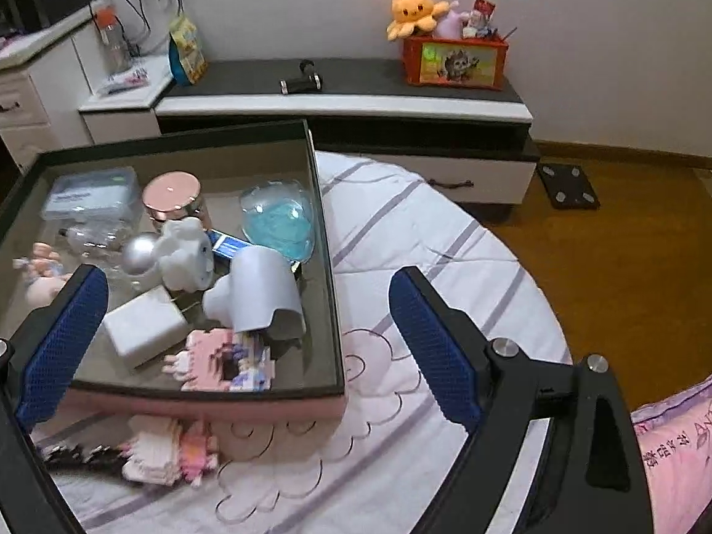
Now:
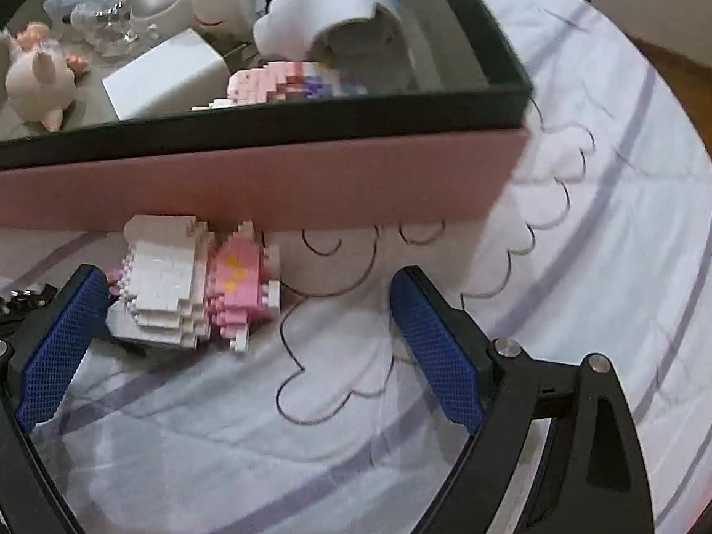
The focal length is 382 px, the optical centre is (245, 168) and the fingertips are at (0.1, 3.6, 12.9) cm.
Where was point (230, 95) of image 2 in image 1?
[188, 350]
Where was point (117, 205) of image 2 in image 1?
[124, 409]
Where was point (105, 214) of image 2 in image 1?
[115, 410]
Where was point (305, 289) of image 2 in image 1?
[232, 455]
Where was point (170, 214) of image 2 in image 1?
[155, 415]
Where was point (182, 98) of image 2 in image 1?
[157, 345]
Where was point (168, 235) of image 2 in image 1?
[157, 430]
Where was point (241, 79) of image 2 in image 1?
[194, 340]
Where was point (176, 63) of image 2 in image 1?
[152, 319]
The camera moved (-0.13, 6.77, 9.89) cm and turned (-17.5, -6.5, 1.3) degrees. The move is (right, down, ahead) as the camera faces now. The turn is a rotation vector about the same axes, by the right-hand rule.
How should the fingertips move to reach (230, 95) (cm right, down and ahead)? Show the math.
Same point in image 1: (188, 350)
Lens distortion: too large to triangulate
Depth ≈ 13.2 cm
Right of the camera = (x - centre x) × depth / focal length = (230 - 245) × 13.2 / 382 = -0.5 cm
Down from the camera = (y - centre y) × depth / focal length = (95 - 168) × 13.2 / 382 = -2.5 cm
Offset = (right, down, depth) - fingertips = (-0.5, -2.5, 13.2) - (0.1, 3.6, 12.9) = (-0.6, -6.1, 0.3) cm
Would closing now pinch that exact spot? no
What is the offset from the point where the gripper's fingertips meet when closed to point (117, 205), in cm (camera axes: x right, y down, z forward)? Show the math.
Same point in image 1: (124, 409)
Lens distortion: too large to triangulate
Depth ≈ 12.4 cm
Right of the camera ≈ -4.4 cm
Down from the camera ≈ 1.3 cm
Offset = (right, down, depth) - fingertips = (-4.4, 1.3, 12.4) - (0.1, 3.6, 12.9) = (-4.5, -2.3, -0.5) cm
Would closing now pinch that exact spot? no
